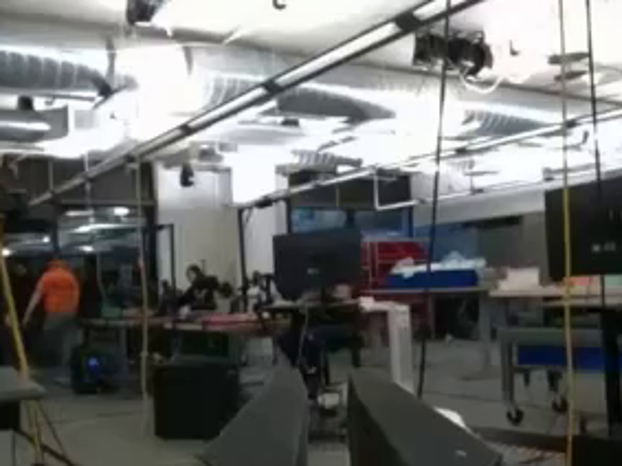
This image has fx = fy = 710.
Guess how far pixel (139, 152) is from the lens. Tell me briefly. Pixel (139, 152) sits about 549 centimeters away.
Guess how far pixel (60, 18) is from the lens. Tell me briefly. Pixel (60, 18) sits about 455 centimeters away.
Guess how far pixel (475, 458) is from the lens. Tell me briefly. Pixel (475, 458) sits about 7 centimeters away.
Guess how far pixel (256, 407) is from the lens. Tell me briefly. Pixel (256, 407) sits about 9 centimeters away.
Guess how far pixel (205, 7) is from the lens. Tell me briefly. Pixel (205, 7) sits about 451 centimeters away.
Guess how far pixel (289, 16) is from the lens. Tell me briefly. Pixel (289, 16) sits about 464 centimeters away.
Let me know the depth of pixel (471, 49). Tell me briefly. About 510 centimeters.
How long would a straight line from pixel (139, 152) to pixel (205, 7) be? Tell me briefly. Approximately 142 centimeters.
